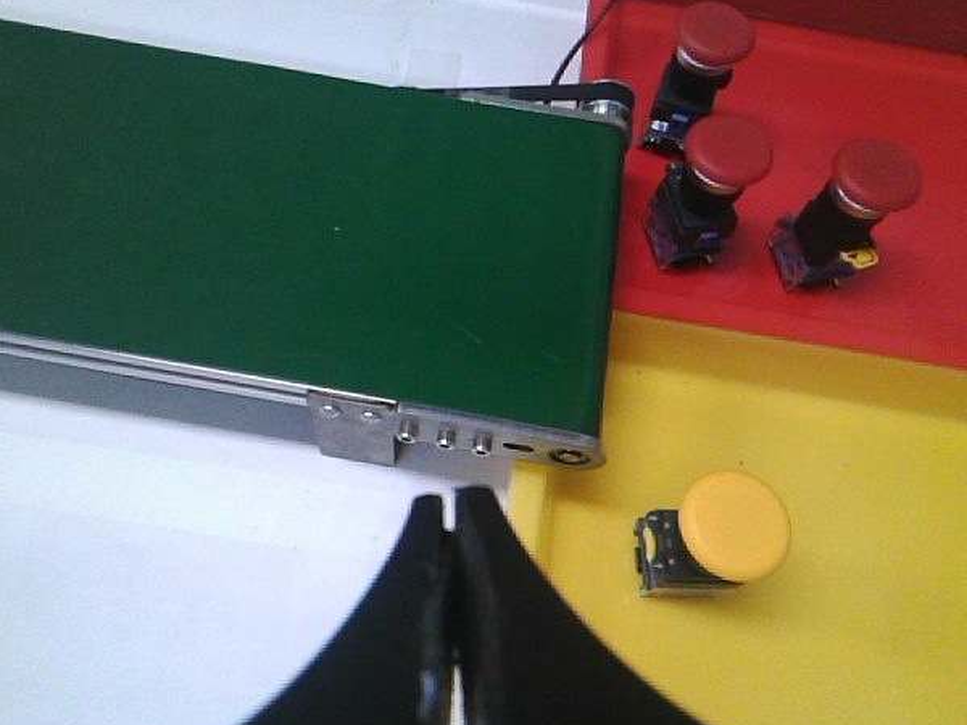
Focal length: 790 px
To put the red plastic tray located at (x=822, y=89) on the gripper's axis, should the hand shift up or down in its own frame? Up
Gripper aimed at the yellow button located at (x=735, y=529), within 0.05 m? No
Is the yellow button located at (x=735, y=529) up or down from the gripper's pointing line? Down
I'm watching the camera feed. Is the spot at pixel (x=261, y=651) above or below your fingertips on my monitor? Below
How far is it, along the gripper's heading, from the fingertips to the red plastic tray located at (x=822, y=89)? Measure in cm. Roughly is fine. 39 cm
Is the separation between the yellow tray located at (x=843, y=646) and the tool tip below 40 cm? Yes
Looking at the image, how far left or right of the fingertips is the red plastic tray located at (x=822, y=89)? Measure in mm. 213 mm right
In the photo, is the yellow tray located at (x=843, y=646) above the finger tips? No
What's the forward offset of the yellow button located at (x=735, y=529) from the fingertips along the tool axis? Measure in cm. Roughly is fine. 13 cm
